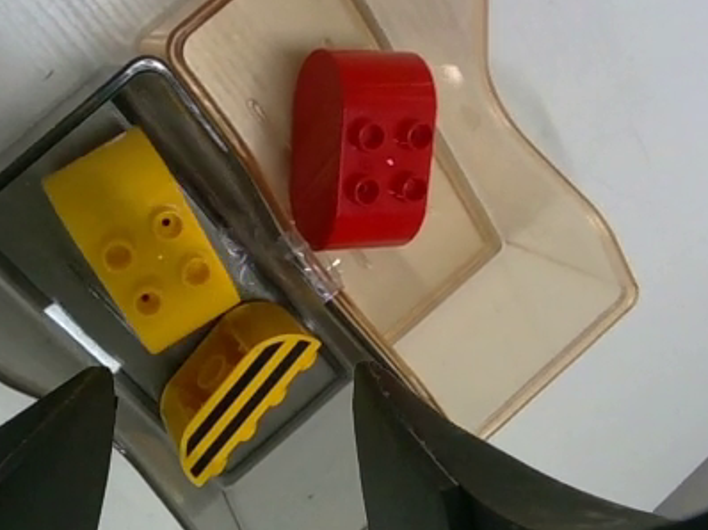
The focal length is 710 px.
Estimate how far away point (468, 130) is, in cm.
26.1
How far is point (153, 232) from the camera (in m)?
0.192
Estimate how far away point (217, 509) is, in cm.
24.5
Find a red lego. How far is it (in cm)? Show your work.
Pixel: (363, 102)
Edges: (359, 247), (366, 52)
Span in pixels = sqrt((366 - 359)^2 + (247 - 52)^2) = 195 px
Actual span ≈ 5.9 cm
Distance = focal length * actual span / span in pixels = 710 * 5.9 / 195 = 21.5 cm
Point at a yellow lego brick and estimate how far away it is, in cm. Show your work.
Pixel: (118, 200)
Edges: (89, 153), (196, 327)
Span in pixels = sqrt((196 - 89)^2 + (327 - 153)^2) = 204 px
Actual span ≈ 5.9 cm
Distance = focal length * actual span / span in pixels = 710 * 5.9 / 204 = 20.5 cm
